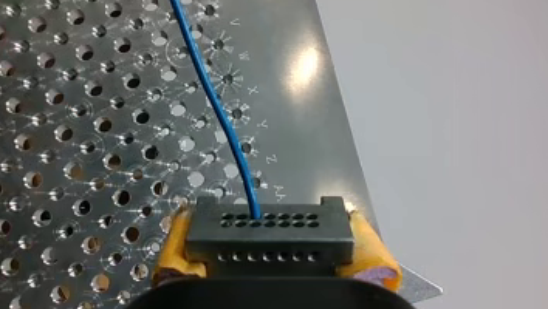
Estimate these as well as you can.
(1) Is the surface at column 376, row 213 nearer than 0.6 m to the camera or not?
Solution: Yes.
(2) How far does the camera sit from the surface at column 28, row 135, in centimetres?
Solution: 23.9 cm.
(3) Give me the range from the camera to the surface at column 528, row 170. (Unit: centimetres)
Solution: 30.0 cm.
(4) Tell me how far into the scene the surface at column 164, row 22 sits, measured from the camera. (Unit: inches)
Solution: 10.1 in.
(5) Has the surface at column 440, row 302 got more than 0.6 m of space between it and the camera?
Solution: No.
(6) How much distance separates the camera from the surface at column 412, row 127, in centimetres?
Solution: 29.0 cm.
